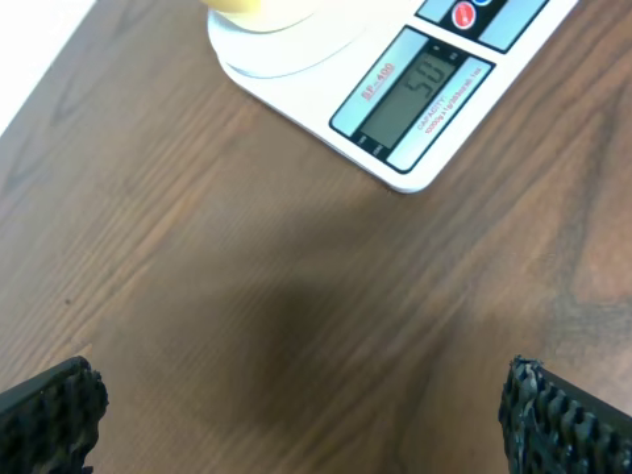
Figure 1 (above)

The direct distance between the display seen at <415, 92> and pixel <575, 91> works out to 7.2cm.
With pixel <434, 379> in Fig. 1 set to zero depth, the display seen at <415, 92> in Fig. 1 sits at 3.2cm.
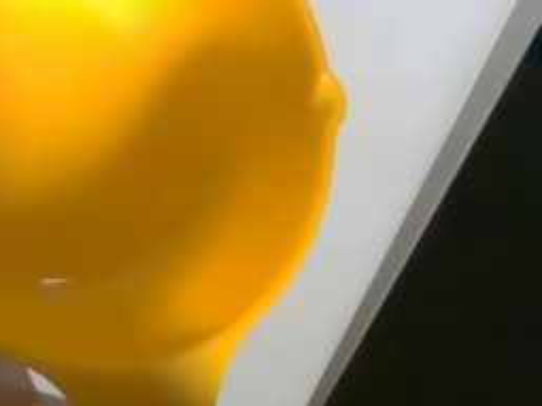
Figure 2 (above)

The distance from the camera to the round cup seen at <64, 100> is 9.4cm.
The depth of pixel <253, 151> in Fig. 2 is 9.6cm.
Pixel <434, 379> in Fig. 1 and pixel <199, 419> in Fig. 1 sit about 13.1cm from each other.
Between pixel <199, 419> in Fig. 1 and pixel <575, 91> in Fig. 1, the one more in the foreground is pixel <575, 91> in Fig. 1.
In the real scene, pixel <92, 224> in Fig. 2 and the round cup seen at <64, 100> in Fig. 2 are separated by 1.8cm, point to point.
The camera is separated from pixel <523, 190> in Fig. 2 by 87.7cm.
